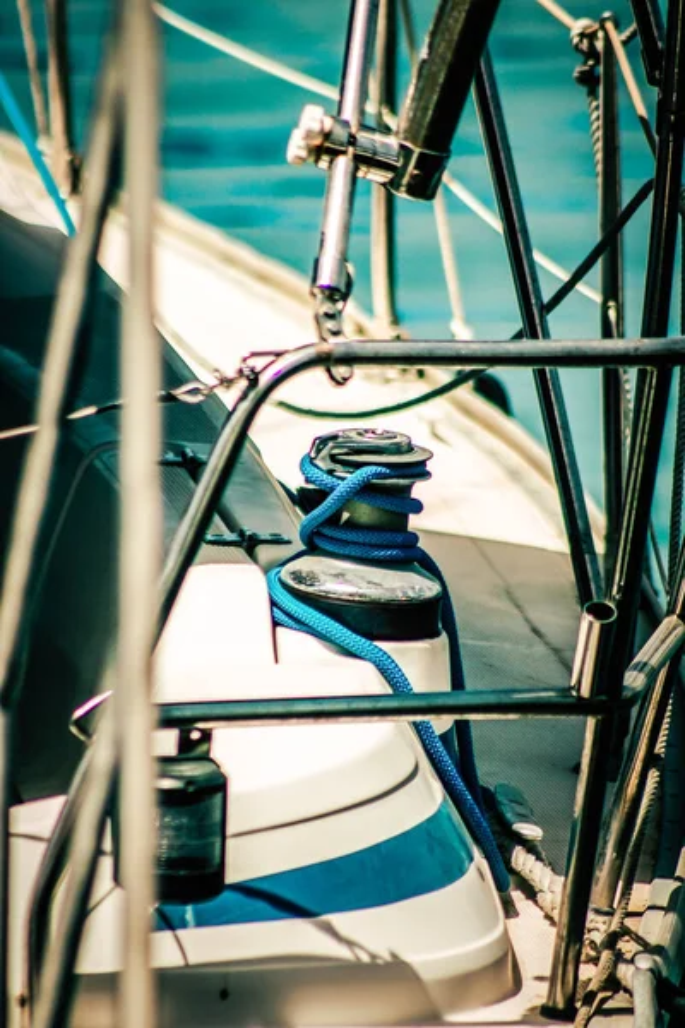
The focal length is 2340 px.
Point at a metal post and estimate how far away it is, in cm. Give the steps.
Position in the image: (613, 293)
Edge pixels: (608, 16), (608, 581)
Span in pixels = 581 - 16 = 565 px
Physical span ≈ 63.0 cm
Distance from the camera = focal length · physical span / span in pixels = 2340 · 63.0 / 565 = 260.9 cm
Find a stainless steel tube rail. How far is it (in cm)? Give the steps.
Position in the image: (536, 329)
Edge pixels: (485, 52), (588, 602)
Span in pixels = √((588 - 485)² + (602 - 52)²) = 560 px
Physical span ≈ 44.1 cm
Distance from the camera = focal length · physical span / span in pixels = 2340 · 44.1 / 560 = 184.3 cm
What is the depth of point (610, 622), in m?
1.643
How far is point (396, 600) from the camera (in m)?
1.895
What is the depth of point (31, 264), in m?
2.307
